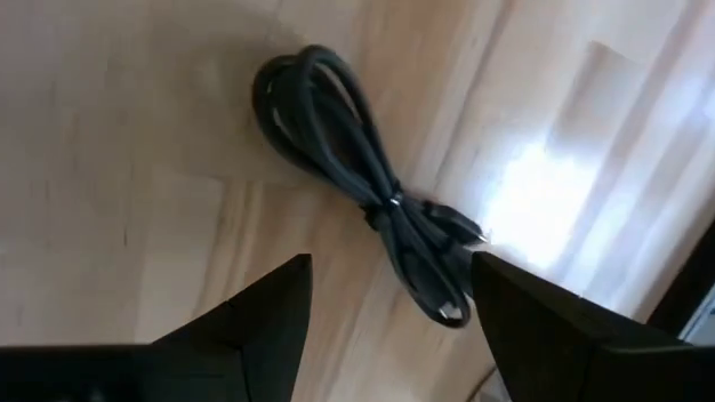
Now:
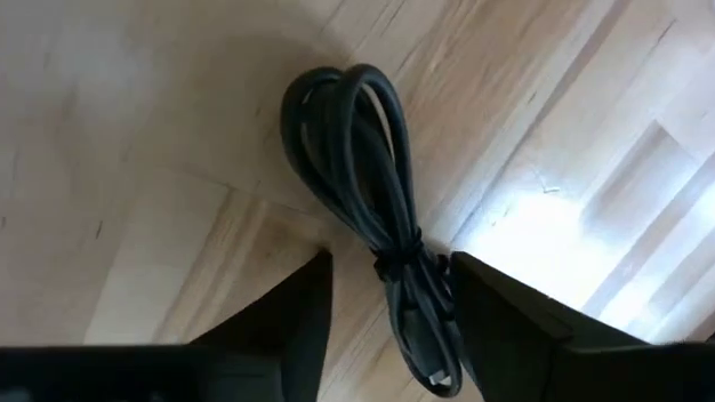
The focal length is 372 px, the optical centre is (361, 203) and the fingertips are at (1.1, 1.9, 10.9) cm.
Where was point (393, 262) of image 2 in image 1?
[380, 213]
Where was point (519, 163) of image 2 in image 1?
[475, 108]
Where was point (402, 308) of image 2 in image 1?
[400, 253]
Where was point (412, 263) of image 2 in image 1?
[399, 210]
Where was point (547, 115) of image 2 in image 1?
[490, 58]
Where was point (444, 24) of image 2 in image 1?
[374, 3]
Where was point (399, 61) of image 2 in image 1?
[344, 39]
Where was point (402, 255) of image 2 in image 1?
[387, 206]
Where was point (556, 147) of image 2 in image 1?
[507, 84]
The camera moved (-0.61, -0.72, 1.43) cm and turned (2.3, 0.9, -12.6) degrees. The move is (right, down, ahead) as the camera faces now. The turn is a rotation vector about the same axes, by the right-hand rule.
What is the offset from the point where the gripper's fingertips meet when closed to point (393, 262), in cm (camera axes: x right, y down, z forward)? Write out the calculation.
Match in image 1: (380, 213)
Lens distortion: small
Corrected for the turn = (380, 213) rotated by (-2.3, -0.9, 12.6) degrees = (370, 231)
Parallax in y = 231 - 262 = -31 px
Pixels from centre = 231 - 203 = 28 px
Depth = (focal length · move down - pixels from centre · move ahead) / parallax = (372 · (-0.72) - 28 · 1.43) / (-31) = (-267.84 - 40.04) / (-31) = -307.88 / (-31) = 9.9 cm
Right of the camera = (x - centre x) · depth / focal length = (393 - 361) · 9.9 / 372 = 0.9 cm
Down from the camera = (y - centre y) · depth / focal length = (262 - 203) · 9.9 / 372 = 1.6 cm
From the fingertips = (right, down, depth) - fingertips = (0.9, 1.6, 9.9) - (1.1, 1.9, 10.9) = (-0.2, -0.3, -1.0) cm
Between the fingers? yes
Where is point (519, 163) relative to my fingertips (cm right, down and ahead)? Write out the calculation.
Match in image 1: (475, 108)
Lens distortion: small
Corrected for the turn = (475, 108) rotated by (-2.3, -0.9, 12.6) degrees = (484, 150)
Parallax in x = 484 - 519 = -35 px
Pixels from centre = 484 - 361 = 123 px
Depth = (focal length · move right - pixels from centre · move ahead) / parallax = (372 · (-0.61) - 123 · 1.43) / (-35) = (-226.92 - 175.89) / (-35) = -402.81 / (-35) = 11.5 cm
Right of the camera = (x - centre x) · depth / focal length = (519 - 361) · 11.5 / 372 = 4.9 cm
Down from the camera = (y - centre y) · depth / focal length = (163 - 203) · 11.5 / 372 = -1.2 cm
From the fingertips = (right, down, depth) - fingertips = (4.9, -1.2, 11.5) - (1.1, 1.9, 10.9) = (3.8, -3.1, 0.6) cm
Between the fingers? no
